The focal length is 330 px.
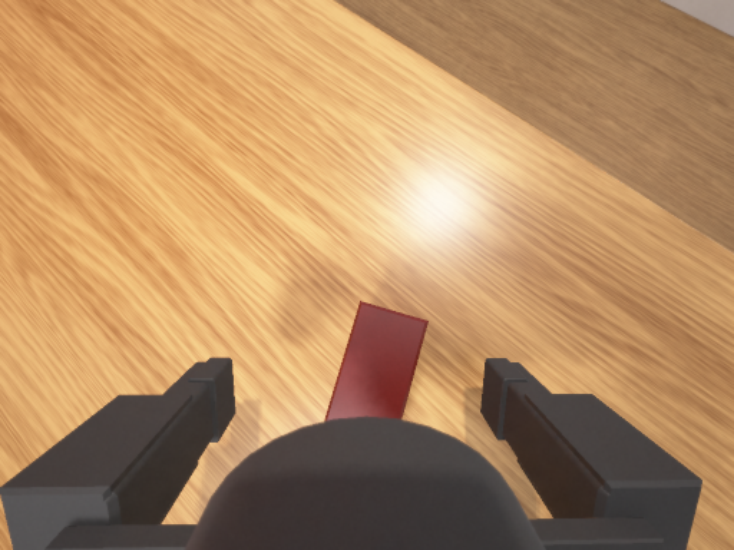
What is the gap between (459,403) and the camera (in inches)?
6.82

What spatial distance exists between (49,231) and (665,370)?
37.6cm

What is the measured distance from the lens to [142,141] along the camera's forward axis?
226 mm

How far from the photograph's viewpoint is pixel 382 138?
0.669 feet

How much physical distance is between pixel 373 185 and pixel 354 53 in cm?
9.3

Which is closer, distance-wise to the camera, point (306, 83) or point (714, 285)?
point (714, 285)

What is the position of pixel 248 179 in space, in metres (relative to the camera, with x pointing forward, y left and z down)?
(0.211, 0.075, -0.061)

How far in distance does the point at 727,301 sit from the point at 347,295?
19.4cm

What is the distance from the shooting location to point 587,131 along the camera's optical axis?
0.990 m

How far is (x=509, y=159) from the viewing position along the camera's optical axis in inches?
7.54

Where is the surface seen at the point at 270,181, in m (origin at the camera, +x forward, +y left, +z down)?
(0.208, 0.061, -0.059)

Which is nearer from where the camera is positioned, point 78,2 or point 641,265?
point 641,265

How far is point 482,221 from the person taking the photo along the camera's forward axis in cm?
18.8

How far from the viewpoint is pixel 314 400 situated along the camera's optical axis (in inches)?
7.19

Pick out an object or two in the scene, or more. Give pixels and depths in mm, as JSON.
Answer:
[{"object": "block", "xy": [377, 364], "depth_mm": 145}]

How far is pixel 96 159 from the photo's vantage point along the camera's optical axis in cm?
22.8

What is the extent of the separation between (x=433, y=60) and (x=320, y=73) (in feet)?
3.537

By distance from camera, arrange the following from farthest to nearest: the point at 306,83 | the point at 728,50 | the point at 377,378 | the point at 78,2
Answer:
the point at 728,50 → the point at 78,2 → the point at 306,83 → the point at 377,378
